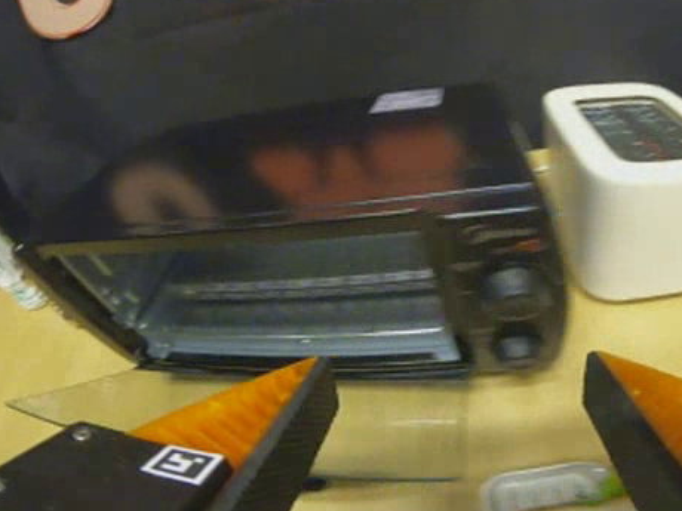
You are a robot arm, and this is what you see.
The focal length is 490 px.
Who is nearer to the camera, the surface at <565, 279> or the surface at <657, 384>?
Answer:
The surface at <657, 384>.
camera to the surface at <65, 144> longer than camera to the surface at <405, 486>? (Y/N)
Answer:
Y.
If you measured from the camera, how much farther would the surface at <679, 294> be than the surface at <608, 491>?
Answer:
Roughly 0.109 metres.
